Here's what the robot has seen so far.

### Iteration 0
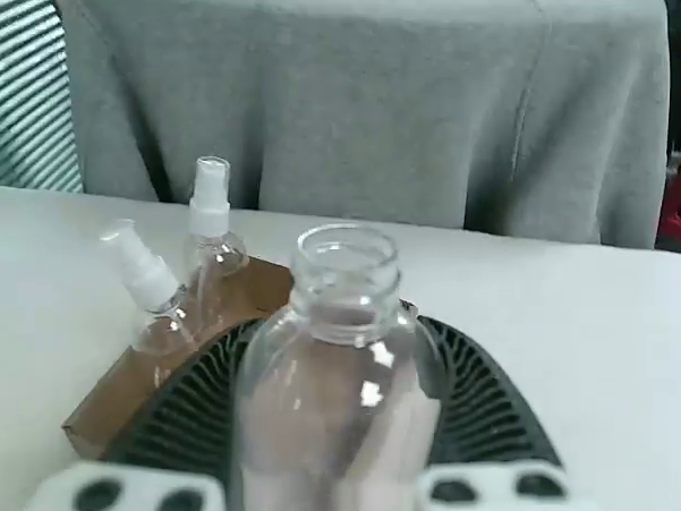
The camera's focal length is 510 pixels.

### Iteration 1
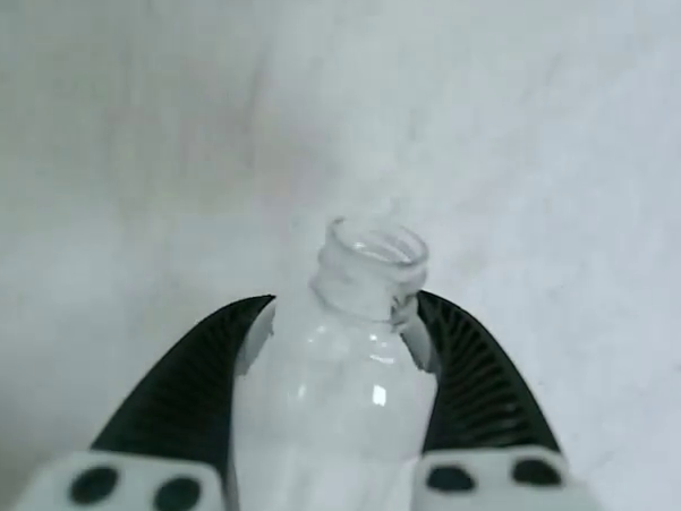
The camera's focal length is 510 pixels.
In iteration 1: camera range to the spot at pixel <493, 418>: 89 millimeters.

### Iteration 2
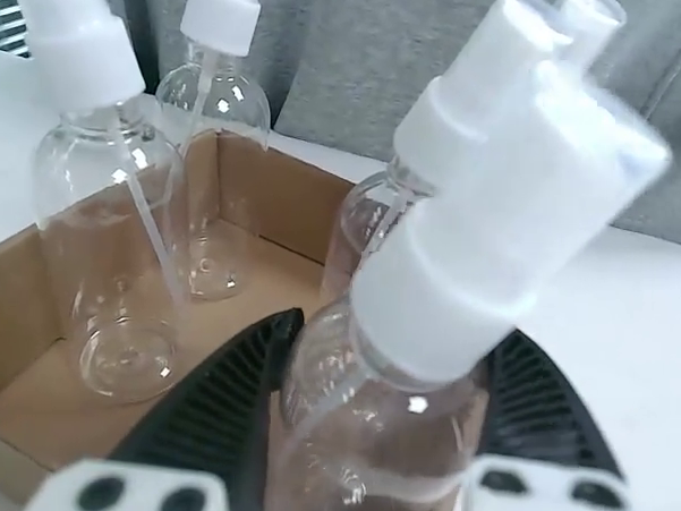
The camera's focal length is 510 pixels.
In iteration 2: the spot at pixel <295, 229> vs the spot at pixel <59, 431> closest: The spot at pixel <59, 431>.
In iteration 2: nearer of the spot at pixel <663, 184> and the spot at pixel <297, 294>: The spot at pixel <297, 294>.
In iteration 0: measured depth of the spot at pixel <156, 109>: 452 millimeters.
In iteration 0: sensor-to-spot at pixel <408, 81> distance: 405 millimeters.
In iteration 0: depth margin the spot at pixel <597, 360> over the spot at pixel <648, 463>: 57 millimeters.
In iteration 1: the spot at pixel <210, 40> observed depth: 157 millimeters.
